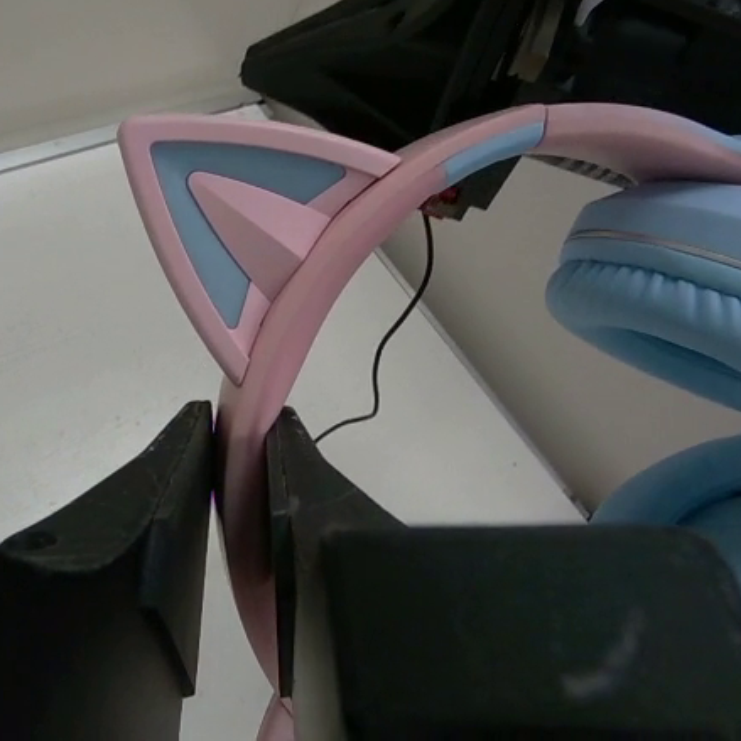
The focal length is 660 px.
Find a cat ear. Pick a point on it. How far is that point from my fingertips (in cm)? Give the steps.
Where the fingertips would meet: at (251, 417), depth ≈ 14.9 cm
Cat ear: at (237, 196), depth ≈ 12.8 cm
Ahead = object depth - fingertip depth = 12.8 - 14.9 = -2.1 cm
Right of the fingertips ≈ -0.2 cm
Down from the fingertips ≈ -4.5 cm
Total distance = √(ahead² + right² + down²) = √((-2.1)² + (-0.2)² + (-4.5)²) = 5.0 cm
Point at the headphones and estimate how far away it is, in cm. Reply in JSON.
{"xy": [684, 275], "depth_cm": 14.2}
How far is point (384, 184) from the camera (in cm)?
12.9
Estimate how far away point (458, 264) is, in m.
0.805
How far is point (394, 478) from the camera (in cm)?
67.5
